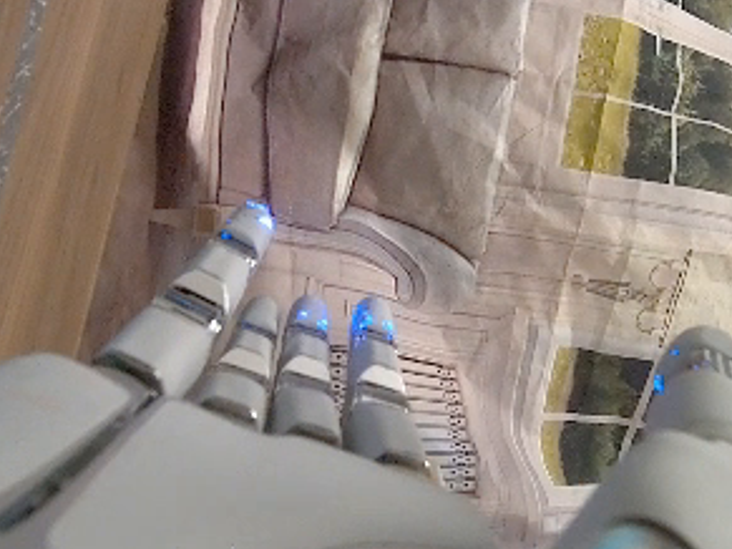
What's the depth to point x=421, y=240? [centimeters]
63.8 cm.
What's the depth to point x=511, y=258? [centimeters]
63.3 cm.
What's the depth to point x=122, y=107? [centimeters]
48.6 cm.
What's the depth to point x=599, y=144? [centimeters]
60.9 cm.
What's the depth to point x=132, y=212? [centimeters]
54.1 cm.
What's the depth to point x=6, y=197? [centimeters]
31.8 cm.
